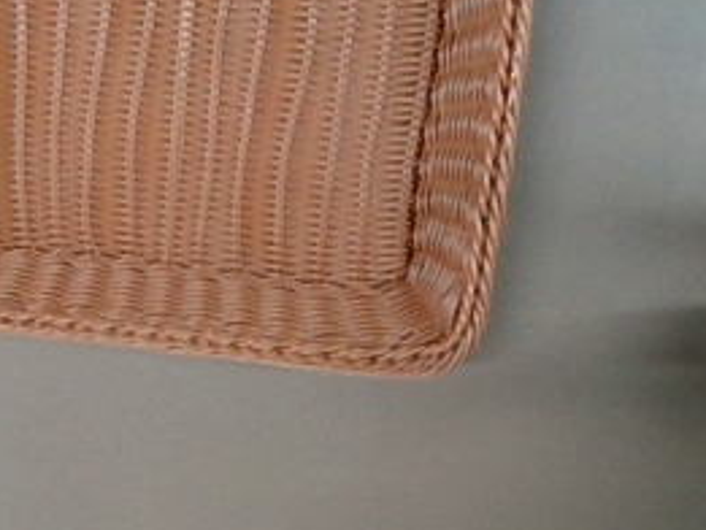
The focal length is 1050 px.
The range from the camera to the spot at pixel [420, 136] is 23.3 in.
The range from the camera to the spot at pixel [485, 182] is 21.2 in.
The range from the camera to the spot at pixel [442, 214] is 22.6 in.
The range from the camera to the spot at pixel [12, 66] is 22.5 in.
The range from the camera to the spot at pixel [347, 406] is 24.4 in.
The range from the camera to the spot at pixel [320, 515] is 24.8 in.
